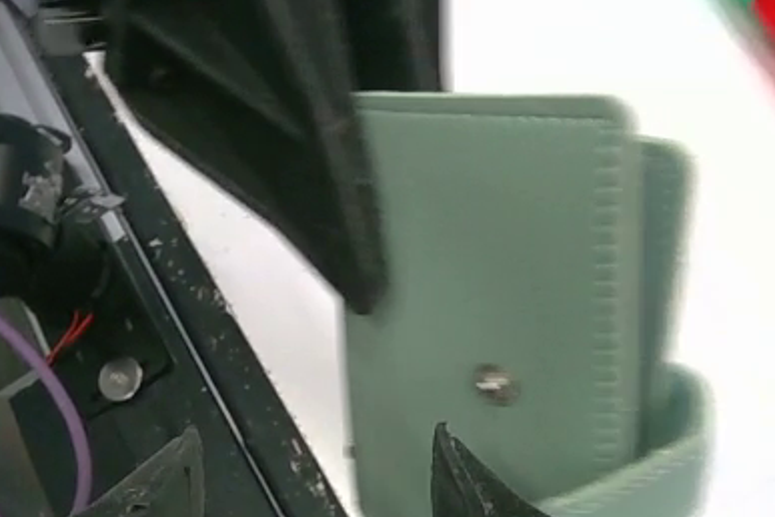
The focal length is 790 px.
1. What is the remaining forward travel for the fingers to reach the small grey-green bifold wallet?
Ignoring sideways offset, the small grey-green bifold wallet is ahead of the fingertips along the gripper's pointing direction by 11 millimetres.
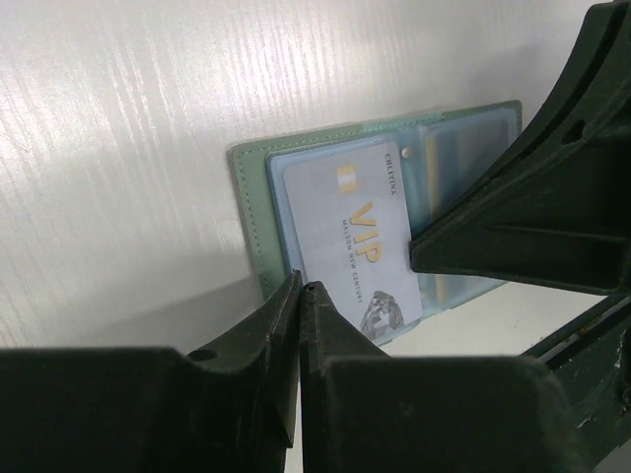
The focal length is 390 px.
2. What is the remaining forward travel for the fingers to reach the pale VIP card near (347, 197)?
Ignoring sideways offset, the pale VIP card is ahead of the fingertips along the gripper's pointing direction by 37 millimetres.
